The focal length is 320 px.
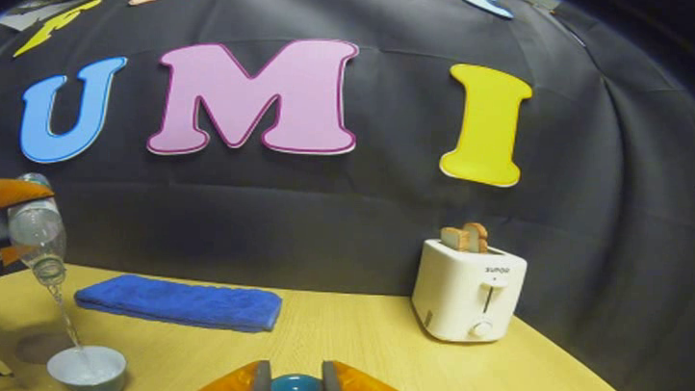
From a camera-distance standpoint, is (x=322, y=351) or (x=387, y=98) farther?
(x=387, y=98)

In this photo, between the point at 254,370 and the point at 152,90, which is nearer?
the point at 254,370

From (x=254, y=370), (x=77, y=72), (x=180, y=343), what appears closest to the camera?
(x=254, y=370)

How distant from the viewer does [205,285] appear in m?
0.56

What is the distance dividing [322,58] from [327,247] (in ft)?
1.43

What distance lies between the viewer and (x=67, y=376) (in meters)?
0.15

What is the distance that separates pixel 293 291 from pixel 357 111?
0.43 meters

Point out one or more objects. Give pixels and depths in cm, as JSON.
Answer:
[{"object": "white toaster", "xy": [469, 291], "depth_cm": 38.4}]

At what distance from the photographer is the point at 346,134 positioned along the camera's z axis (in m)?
0.57

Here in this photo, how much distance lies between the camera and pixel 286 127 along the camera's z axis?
56.0 centimetres

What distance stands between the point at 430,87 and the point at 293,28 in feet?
1.05

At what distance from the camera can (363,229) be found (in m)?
0.59

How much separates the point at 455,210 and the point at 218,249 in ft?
1.60

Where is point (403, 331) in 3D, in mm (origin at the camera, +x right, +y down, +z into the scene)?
(98, 240, 442)

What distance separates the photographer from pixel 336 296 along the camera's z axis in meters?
0.59

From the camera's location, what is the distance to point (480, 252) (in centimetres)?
45.7

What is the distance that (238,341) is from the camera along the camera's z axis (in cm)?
36.4

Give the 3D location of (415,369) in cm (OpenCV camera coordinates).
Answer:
(9.6, 24.0, 32.5)
